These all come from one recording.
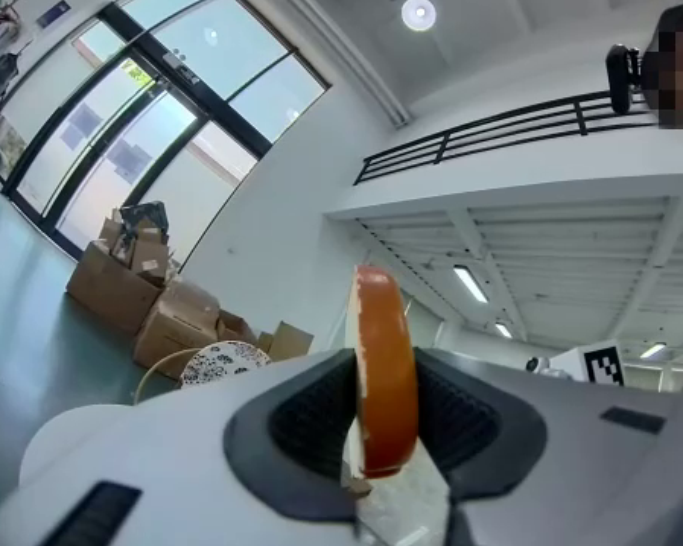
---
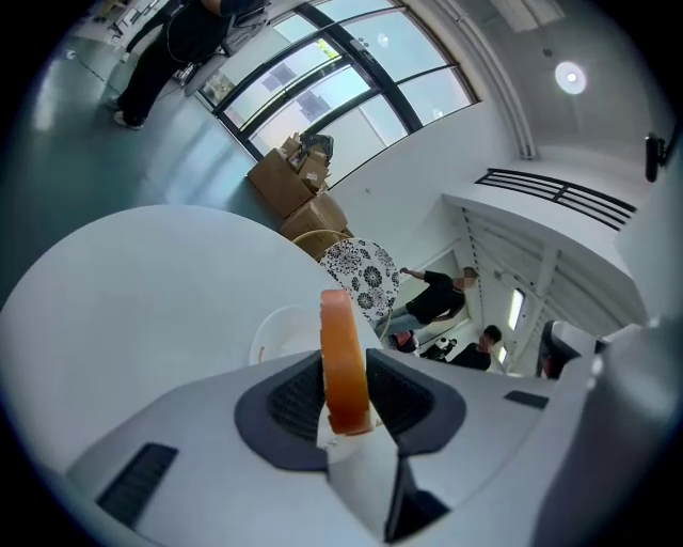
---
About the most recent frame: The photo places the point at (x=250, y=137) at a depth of 2.0 metres.
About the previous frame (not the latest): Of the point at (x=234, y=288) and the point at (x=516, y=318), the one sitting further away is the point at (x=516, y=318).
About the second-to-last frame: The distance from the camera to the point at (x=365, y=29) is 2.9 metres.
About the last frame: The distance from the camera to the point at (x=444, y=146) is 2.1 metres.
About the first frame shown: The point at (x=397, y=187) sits 2.4 metres from the camera.
